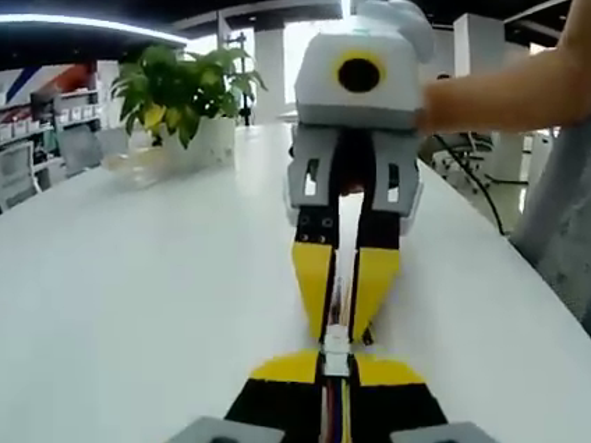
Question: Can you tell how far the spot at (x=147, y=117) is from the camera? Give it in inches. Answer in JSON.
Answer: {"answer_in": 21.2}

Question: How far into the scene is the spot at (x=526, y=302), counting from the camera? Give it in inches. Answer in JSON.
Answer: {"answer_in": 6.8}

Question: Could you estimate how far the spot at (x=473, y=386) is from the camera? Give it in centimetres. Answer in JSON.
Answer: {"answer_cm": 12.3}

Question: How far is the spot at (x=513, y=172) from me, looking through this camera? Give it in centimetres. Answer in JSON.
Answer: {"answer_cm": 307.2}

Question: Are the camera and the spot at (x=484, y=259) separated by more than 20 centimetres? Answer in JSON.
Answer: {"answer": true}

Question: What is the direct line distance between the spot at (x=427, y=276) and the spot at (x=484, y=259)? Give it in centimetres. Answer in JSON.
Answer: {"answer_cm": 7.0}

